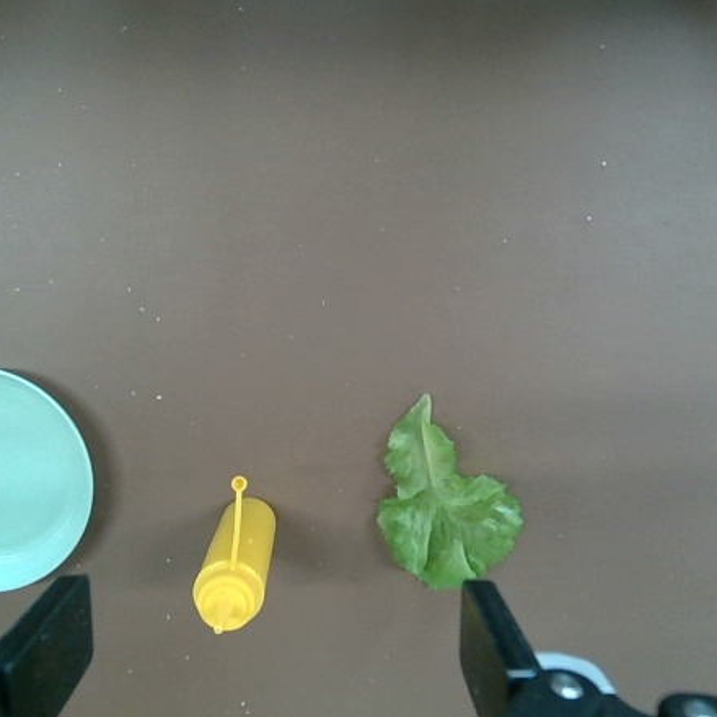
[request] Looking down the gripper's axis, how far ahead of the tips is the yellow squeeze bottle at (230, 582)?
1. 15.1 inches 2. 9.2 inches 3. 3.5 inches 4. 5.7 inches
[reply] 2.
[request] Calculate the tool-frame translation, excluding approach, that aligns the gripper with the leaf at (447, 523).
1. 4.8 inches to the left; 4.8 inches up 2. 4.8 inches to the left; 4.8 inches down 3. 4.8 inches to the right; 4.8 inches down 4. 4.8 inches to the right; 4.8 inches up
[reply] 3.
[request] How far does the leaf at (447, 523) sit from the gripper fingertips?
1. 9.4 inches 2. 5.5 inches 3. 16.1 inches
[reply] 3.
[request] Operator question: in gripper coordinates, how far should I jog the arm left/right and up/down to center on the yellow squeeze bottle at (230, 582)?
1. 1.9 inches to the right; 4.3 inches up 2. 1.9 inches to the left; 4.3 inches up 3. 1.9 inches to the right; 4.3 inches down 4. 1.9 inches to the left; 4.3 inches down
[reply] 4.
